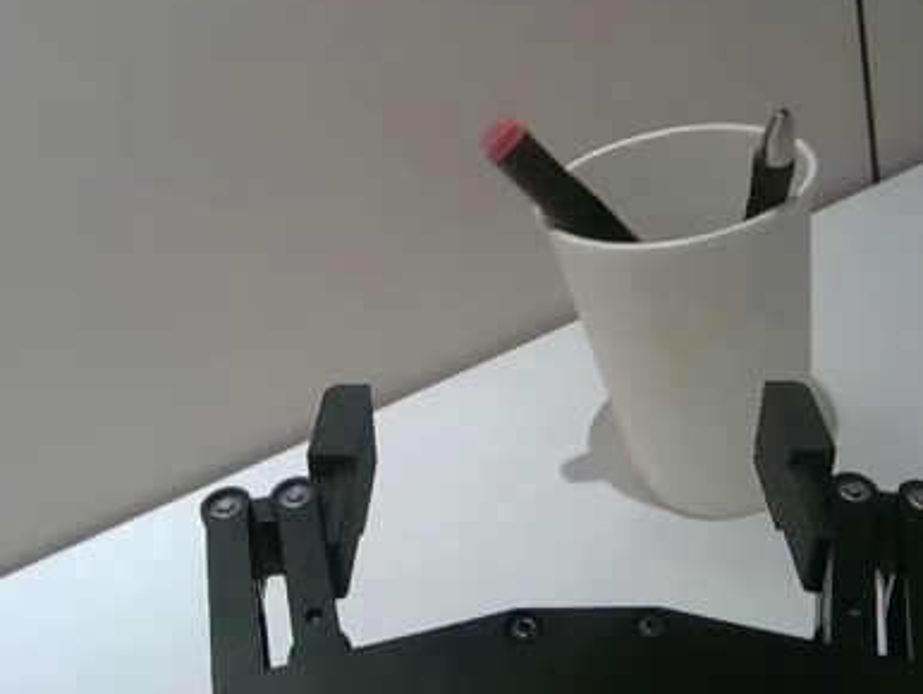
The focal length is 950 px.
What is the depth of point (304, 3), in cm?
36.4
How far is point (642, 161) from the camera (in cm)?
32.3
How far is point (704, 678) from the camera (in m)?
0.110
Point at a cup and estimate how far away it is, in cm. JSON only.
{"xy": [692, 312], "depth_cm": 26.0}
